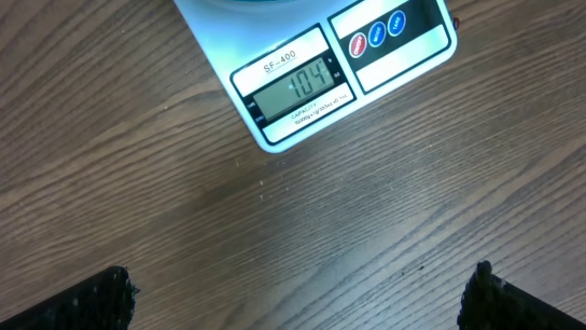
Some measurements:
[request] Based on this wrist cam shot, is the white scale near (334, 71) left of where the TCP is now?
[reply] No.
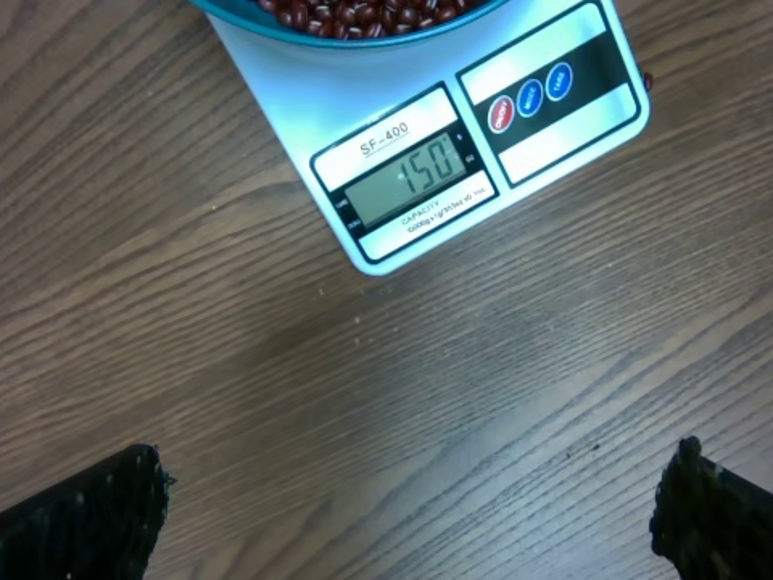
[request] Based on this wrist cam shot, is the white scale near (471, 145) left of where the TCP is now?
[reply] No.
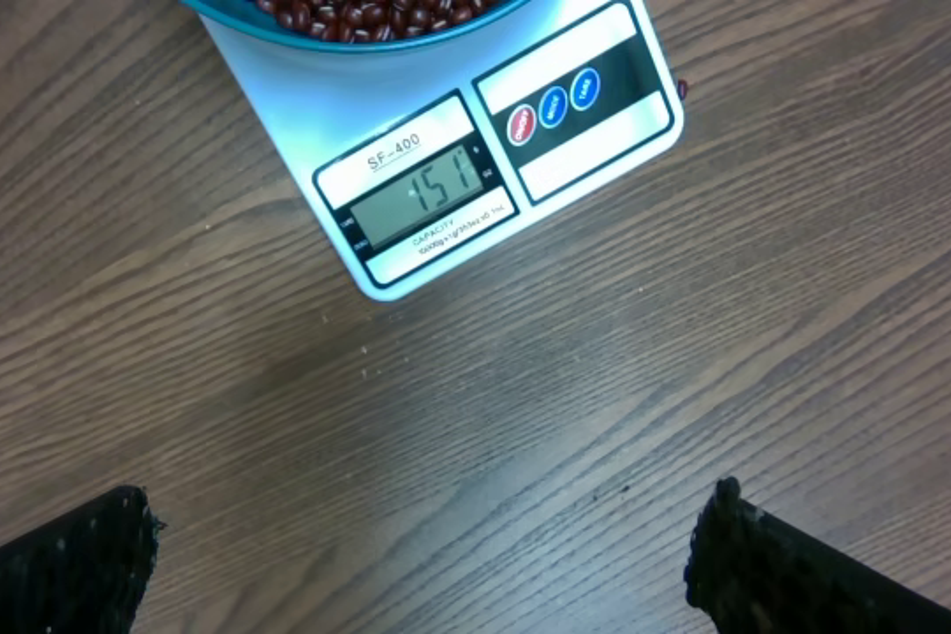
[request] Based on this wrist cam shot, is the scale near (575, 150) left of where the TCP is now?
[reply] No.
